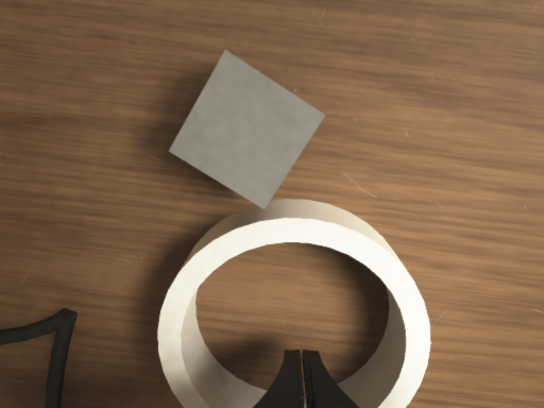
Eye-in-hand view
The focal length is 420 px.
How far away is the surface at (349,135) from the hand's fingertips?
3.1 in
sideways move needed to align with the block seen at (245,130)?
Left by 0.7 in
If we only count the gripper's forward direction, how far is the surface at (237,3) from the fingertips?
0.7 in
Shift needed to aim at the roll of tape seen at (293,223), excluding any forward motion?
Left by 0.1 in; up by 1.9 in
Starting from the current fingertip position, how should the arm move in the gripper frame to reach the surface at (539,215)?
Right by 3.4 in; up by 1.8 in; forward by 0.7 in
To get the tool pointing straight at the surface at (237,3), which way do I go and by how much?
Left by 0.9 in; up by 4.6 in
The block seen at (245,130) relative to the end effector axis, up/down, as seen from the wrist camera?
Up by 3.1 in
